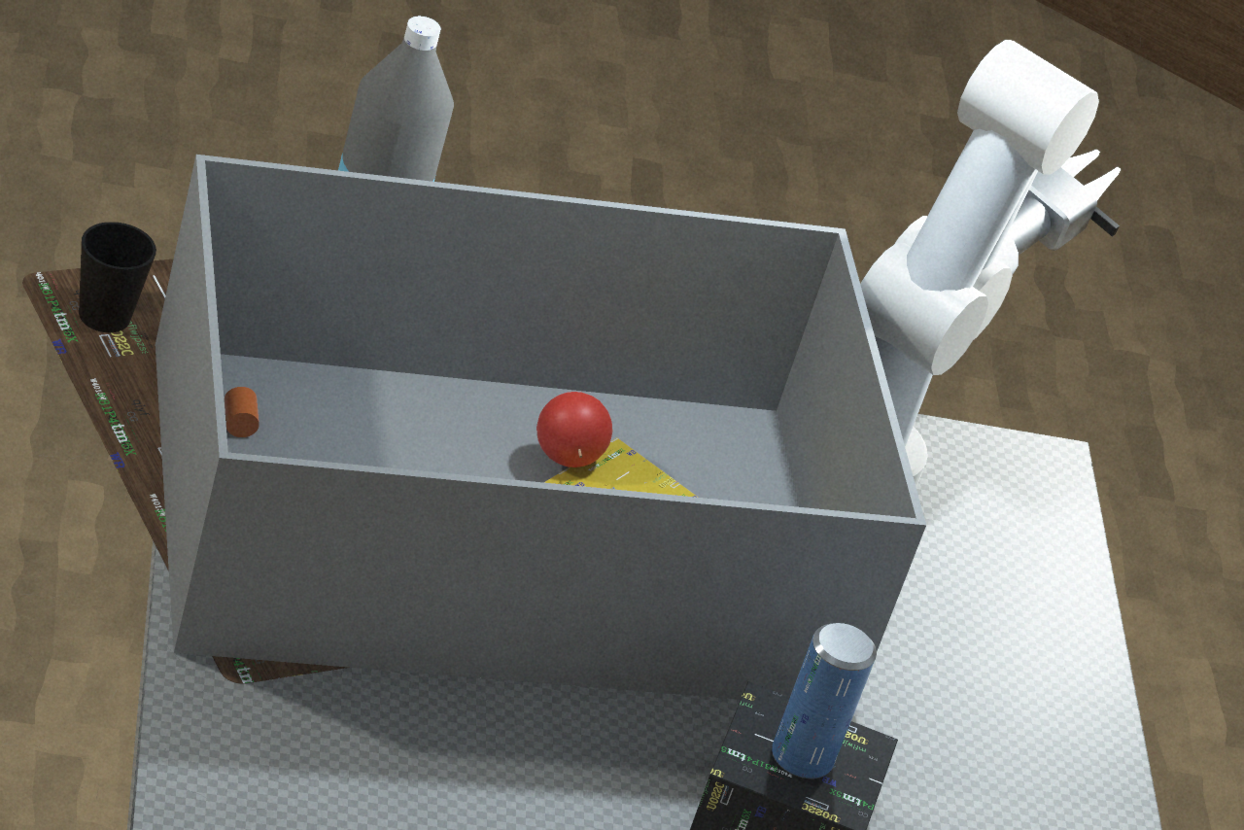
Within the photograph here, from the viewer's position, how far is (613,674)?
3329 mm

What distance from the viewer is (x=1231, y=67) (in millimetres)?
6055

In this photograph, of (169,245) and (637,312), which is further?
(169,245)

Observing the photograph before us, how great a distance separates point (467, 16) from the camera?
5.760 meters

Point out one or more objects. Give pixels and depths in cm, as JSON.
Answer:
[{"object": "can", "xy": [823, 700], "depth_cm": 311.5}, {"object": "cup", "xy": [113, 274], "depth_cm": 348.3}]

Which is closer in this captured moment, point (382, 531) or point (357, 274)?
point (382, 531)

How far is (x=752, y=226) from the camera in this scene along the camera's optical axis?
3531 mm

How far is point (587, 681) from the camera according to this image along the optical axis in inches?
131.11

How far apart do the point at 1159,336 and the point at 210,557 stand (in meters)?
2.641

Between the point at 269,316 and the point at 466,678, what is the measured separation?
42.7 cm

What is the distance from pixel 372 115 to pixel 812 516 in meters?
0.585

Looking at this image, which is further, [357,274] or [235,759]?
[357,274]

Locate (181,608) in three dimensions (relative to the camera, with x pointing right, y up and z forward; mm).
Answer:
(-366, -161, 3227)

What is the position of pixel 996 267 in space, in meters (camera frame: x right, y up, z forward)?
(0.345, 0.135, 3.572)

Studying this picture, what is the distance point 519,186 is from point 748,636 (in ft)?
7.292

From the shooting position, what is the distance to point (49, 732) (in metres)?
4.445

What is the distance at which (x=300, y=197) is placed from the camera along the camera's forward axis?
3.442 metres

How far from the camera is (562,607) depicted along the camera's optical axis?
3268 millimetres
